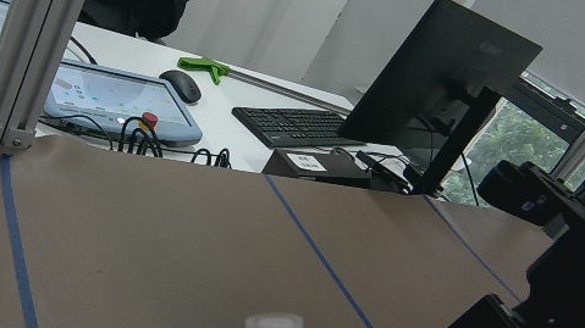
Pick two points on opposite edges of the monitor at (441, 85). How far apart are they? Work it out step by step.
Real size ~ 31.3 cm
Opposite edges: (397, 147), (490, 20)
Apparent size = sqrt((490 - 397)**2 + (147 - 20)**2) = 157 px
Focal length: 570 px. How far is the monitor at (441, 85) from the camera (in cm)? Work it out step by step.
Distance = focal length * real size / apparent size = 570 * 31.3 / 157 = 113.6 cm
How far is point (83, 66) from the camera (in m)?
1.08
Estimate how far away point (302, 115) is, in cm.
147.3
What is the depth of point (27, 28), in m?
0.57
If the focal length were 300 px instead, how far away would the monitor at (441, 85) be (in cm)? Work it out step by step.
Distance = focal length * real size / apparent size = 300 * 31.3 / 157 = 59.8 cm
